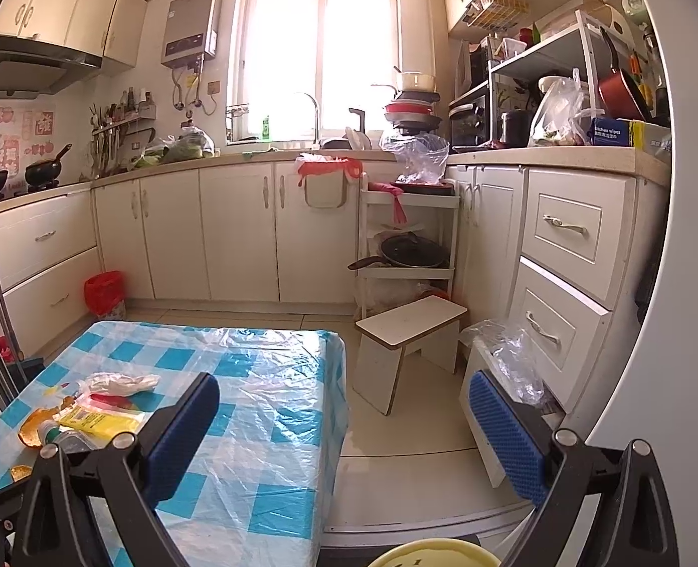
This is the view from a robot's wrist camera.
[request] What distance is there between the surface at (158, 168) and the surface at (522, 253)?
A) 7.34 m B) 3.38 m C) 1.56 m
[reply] C
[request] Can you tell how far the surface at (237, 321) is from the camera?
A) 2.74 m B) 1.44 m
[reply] B
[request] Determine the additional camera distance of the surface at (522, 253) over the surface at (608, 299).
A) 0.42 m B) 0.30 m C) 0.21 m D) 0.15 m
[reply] B
